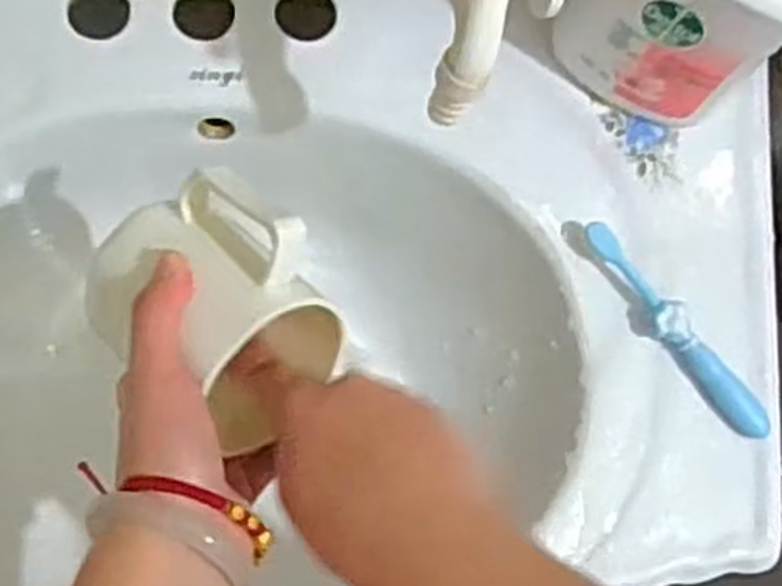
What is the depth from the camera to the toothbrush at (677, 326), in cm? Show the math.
Opposite edges: (584, 227), (764, 438)
True size across the view: about 14.5 cm
Apparent size = sqrt((764 - 584)^2 + (438 - 227)^2) = 277 px
Focal length: about 1020 px
Distance from the camera = focal length * true size / apparent size = 1020 * 14.5 / 277 = 53.4 cm
